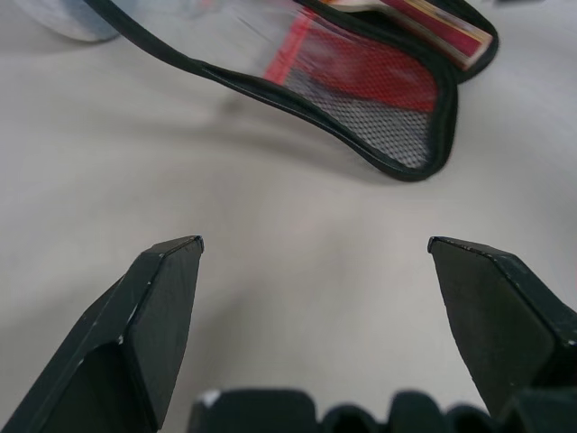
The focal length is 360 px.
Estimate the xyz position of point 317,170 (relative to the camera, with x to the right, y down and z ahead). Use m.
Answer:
(0.016, -0.026, 0.194)

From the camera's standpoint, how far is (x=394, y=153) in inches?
8.14

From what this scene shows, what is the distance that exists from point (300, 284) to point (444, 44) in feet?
0.712

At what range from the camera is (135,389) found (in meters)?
0.062

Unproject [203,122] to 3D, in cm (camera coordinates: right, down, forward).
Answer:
(-4.7, -5.3, 19.6)

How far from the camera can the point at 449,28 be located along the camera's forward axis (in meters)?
0.257

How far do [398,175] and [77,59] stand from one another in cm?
20.0

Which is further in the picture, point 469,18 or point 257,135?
point 469,18

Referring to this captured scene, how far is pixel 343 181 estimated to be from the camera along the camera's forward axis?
0.635ft

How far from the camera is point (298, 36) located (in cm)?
24.6

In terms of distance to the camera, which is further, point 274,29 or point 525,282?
point 274,29

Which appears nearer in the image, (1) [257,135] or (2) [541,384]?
(2) [541,384]

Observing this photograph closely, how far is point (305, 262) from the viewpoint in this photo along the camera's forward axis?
16.3cm

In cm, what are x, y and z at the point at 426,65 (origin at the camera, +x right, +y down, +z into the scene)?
(9.5, -10.5, 24.1)

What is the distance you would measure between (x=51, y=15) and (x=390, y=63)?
21.9 centimetres

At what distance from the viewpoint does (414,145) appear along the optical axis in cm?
21.2

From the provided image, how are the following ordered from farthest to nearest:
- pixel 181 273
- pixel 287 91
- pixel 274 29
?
pixel 274 29 → pixel 287 91 → pixel 181 273

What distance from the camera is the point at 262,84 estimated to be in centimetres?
17.4

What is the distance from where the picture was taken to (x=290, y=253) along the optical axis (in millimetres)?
165

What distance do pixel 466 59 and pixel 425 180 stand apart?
0.118 m

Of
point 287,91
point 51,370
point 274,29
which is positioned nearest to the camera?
point 51,370

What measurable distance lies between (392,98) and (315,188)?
9.2cm
